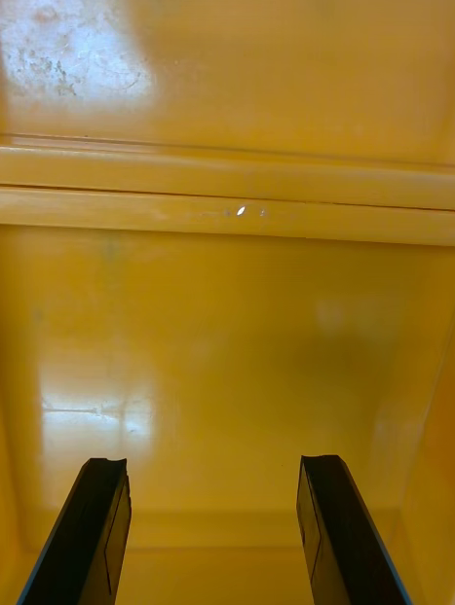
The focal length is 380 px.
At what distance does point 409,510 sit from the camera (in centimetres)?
30.9

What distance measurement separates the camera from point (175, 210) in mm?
156

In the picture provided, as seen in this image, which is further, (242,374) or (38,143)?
(242,374)

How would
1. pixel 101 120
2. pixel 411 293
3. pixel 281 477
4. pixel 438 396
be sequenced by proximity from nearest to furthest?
pixel 101 120
pixel 411 293
pixel 438 396
pixel 281 477

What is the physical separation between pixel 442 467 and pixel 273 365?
0.465 feet

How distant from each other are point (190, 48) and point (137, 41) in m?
0.027

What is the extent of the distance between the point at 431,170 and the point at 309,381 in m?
0.151

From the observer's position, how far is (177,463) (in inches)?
11.17

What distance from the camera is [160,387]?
0.259 m

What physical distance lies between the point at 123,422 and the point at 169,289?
10.4 centimetres

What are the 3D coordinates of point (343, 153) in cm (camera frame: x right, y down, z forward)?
(6.5, -8.4, 21.4)

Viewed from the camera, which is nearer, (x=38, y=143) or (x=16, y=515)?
(x=38, y=143)

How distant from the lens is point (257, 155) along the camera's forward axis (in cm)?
20.9

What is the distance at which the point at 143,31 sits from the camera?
185 millimetres

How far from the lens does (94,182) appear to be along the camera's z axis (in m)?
0.149

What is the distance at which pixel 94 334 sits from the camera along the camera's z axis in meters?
0.242

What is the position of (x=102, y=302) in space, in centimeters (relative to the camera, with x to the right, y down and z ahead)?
(-7.7, 0.0, 23.5)

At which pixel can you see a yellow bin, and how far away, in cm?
(228, 358), 25.5 cm
